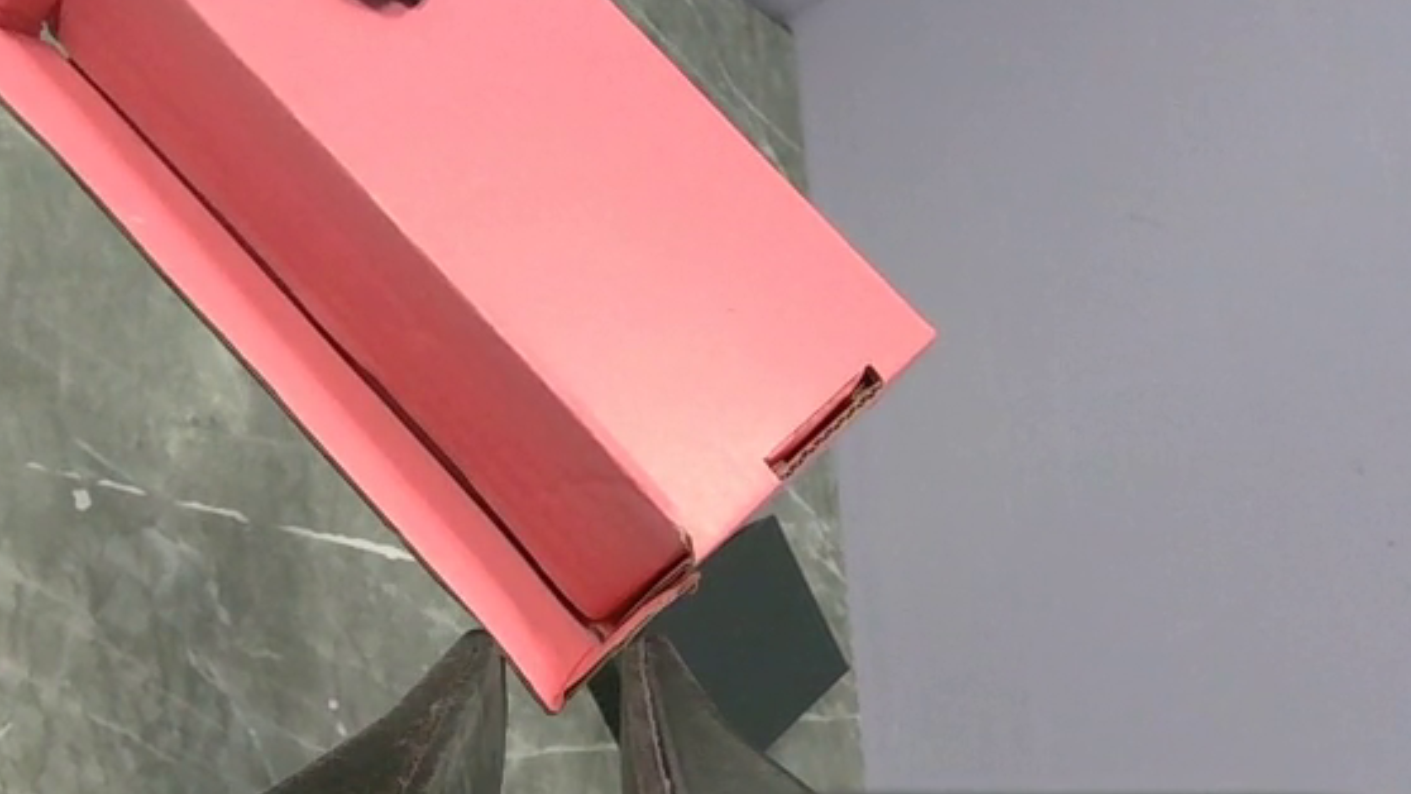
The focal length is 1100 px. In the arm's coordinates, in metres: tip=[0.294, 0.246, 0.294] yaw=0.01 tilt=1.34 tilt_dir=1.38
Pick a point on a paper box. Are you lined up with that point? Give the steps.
Paper box: pixel (560, 322)
Spot straight below the gripper: (564, 663)
Gap right in the picture ≈ -0.015 m
Gap up in the picture ≈ 0.041 m
Picture right, in the arm's axes = (cos(yaw), sin(yaw)) = (cos(0.01), sin(0.01)) = (1.000, 0.010)
Picture up, in the arm's axes = (-sin(yaw), cos(yaw)) = (-0.010, 1.000)
Move = gap right × picture right + gap up × picture up = -0.015 × (1.000, 0.010) + 0.041 × (-0.010, 1.000) = (-0.015, 0.041) m
Goal = tip + move = (0.294, 0.246) + (-0.015, 0.041) = (0.279, 0.287) m
Length of the move = √((-0.015)² + 0.041²) = 0.044 m
Lined up (within 0.02 m)? 0.044 ≥ 0.02, so no
